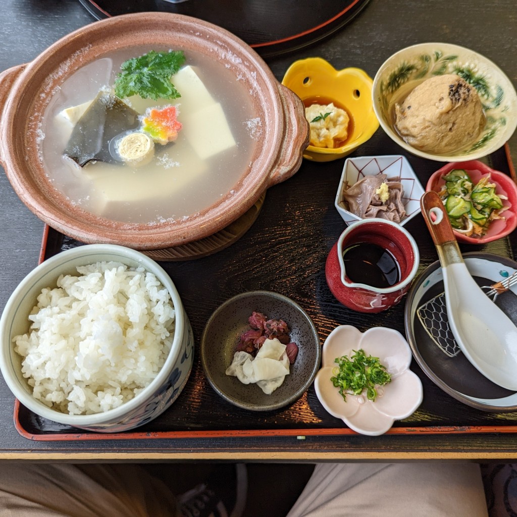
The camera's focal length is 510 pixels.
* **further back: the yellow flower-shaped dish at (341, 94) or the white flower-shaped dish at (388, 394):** yellow flower-shaped dish
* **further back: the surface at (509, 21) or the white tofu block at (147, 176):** surface at (509, 21)
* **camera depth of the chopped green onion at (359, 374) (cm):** 39
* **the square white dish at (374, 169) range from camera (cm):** 44
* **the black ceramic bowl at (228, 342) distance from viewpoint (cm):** 42
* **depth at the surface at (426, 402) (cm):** 40
